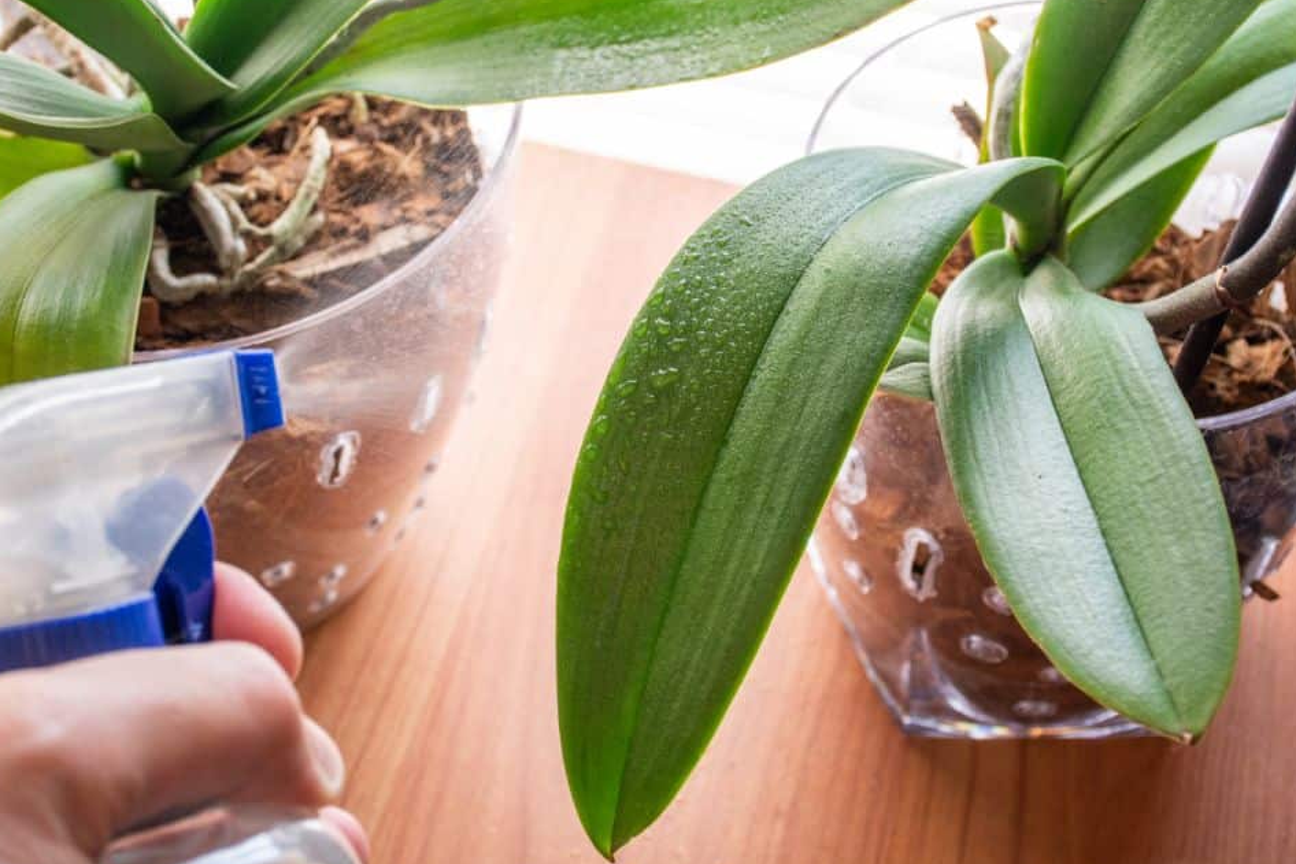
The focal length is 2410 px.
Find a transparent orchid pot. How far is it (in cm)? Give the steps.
Pixel: (902, 452)
Endpoints: (882, 699), (1266, 132)
Apparent size = √((1266 − 882)² + (699 − 132)²) = 685 px
True size ≈ 17.3 cm
Depth = focal length × true size ÷ apparent size = 2410 × 17.3 ÷ 685 = 60.9 cm
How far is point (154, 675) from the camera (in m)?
0.429
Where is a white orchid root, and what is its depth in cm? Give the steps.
Pixel: (237, 226)
Endpoints: (152, 295), (333, 156)
Apparent size = √((333 − 152)² + (295 − 156)²) = 228 px
True size ≈ 5.6 cm
Depth = focal length × true size ÷ apparent size = 2410 × 5.6 ÷ 228 = 59.2 cm
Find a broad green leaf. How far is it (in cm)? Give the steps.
Pixel: (729, 451)
Endpoints: (581, 820), (877, 151)
Apparent size = √((877 − 581)² + (820 − 151)²) = 732 px
True size ≈ 14.8 cm
Depth = focal length × true size ÷ apparent size = 2410 × 14.8 ÷ 732 = 48.7 cm
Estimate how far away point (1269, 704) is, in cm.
67.2
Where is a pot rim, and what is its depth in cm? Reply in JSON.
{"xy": [1269, 404], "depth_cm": 54.1}
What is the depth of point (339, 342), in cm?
57.6
